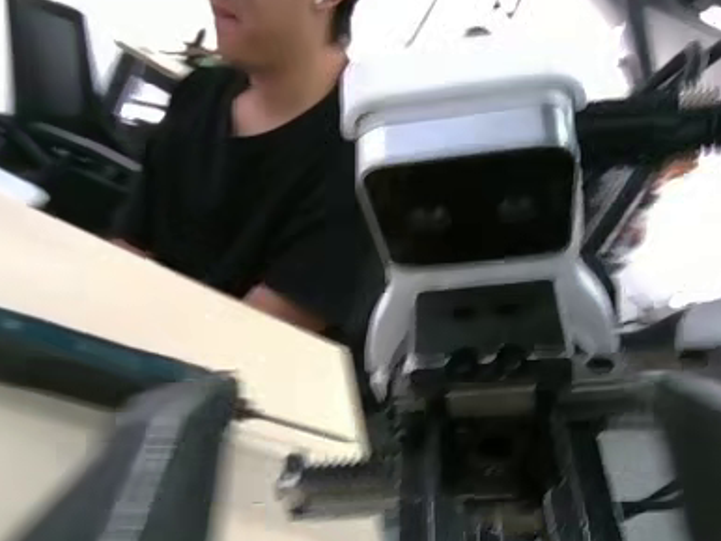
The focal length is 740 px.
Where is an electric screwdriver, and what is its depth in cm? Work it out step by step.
Position in the image: (70, 359)
Edge pixels: (59, 393), (75, 330)
Size in the image = sqrt((75 - 59)^2 + (393 - 330)^2) = 65 px
Physical size ≈ 3.7 cm
Distance = focal length * physical size / size in the image = 740 * 3.7 / 65 = 42.1 cm
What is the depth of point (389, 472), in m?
0.173
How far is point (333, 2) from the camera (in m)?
0.856
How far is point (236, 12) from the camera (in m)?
0.847
